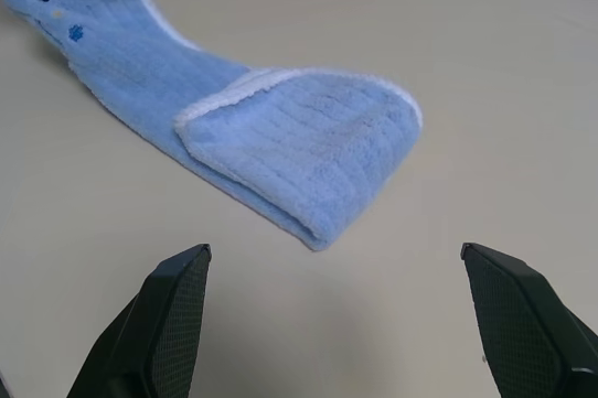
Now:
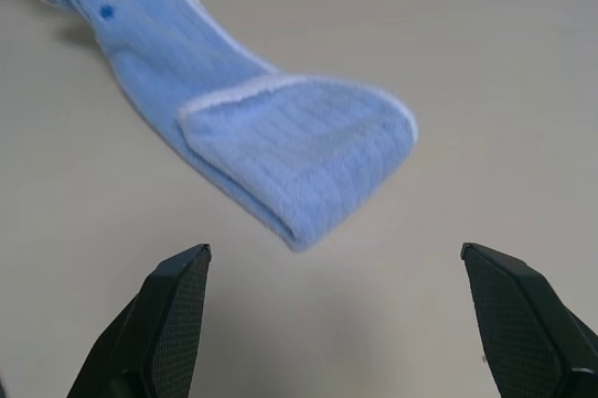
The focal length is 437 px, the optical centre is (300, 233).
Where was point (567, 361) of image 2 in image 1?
on the gripper
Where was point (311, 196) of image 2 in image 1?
[327, 194]
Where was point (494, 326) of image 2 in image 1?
on the gripper
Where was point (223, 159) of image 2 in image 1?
[230, 164]
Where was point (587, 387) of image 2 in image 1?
on the gripper
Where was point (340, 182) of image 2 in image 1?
[354, 177]
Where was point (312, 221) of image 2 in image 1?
[331, 219]
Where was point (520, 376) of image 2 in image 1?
on the gripper
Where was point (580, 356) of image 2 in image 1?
on the gripper
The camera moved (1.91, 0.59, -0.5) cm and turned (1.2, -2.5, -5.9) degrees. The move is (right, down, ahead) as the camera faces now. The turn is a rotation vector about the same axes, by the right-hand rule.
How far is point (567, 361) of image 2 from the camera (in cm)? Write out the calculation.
In image 1: it moves with the camera, so can't triangulate
Estimated depth ~ 7.6 cm
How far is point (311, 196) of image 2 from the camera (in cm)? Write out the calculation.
In image 1: (327, 194)
Lens distortion: small
Without the rotation = (327, 194) rotated by (-1.2, 2.5, 5.9) degrees = (350, 207)
Shift in x = 350 - 311 = 39 px
Pixels from centre = 350 - 300 = 50 px
Depth = (focal length * move right - pixels from centre * move ahead) / shift = (437 * 1.91 - 50 * (-0.5)) / 39 = (834.67 - (-25)) / 39 = 859.67 / 39 = 22.0 cm
